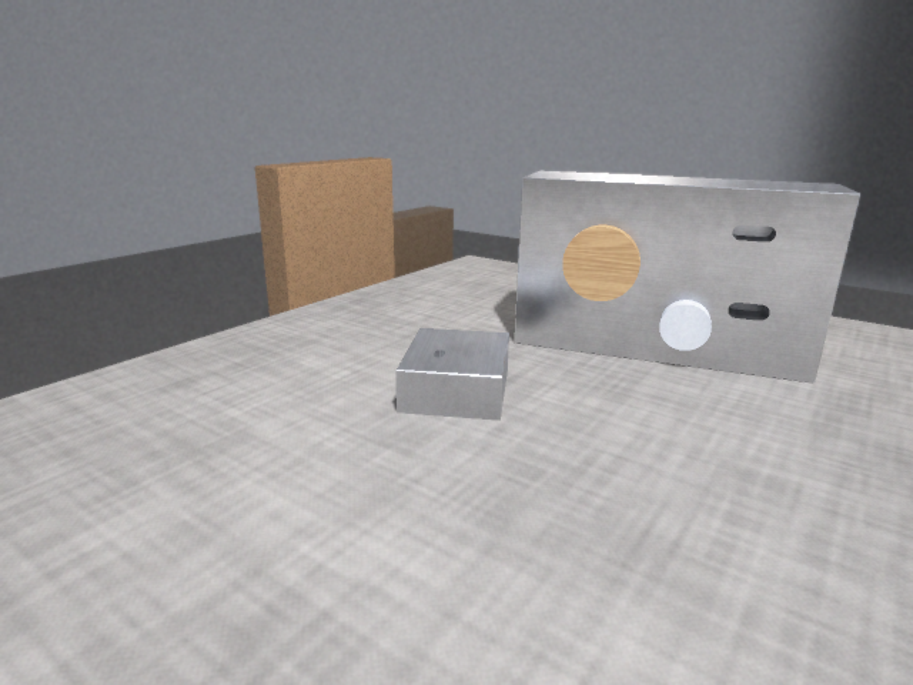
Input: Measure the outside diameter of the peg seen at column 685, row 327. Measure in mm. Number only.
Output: 28
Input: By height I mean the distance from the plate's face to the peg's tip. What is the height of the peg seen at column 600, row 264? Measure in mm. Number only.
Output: 7
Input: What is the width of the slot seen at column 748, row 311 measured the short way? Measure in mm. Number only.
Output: 9
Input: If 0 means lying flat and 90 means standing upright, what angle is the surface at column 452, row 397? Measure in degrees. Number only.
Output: 90
